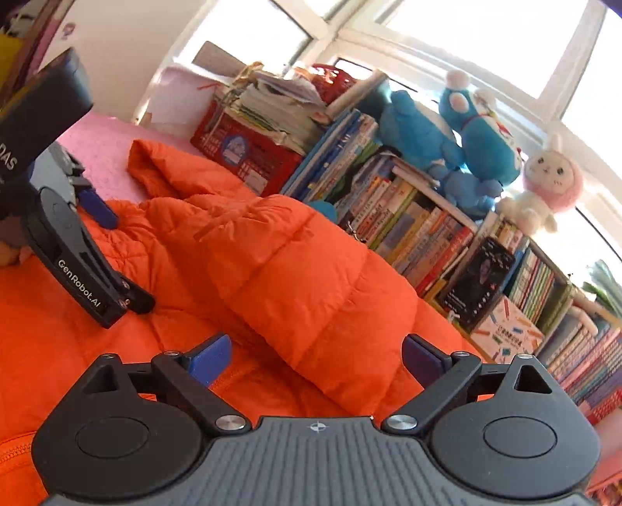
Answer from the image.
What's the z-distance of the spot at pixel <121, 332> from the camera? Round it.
15 centimetres

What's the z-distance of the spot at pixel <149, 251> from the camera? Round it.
22 centimetres

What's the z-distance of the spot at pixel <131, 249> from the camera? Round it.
21 centimetres

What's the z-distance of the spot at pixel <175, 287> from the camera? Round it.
21 centimetres

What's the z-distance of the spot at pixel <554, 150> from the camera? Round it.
45 centimetres

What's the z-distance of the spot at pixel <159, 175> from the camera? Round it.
35 centimetres

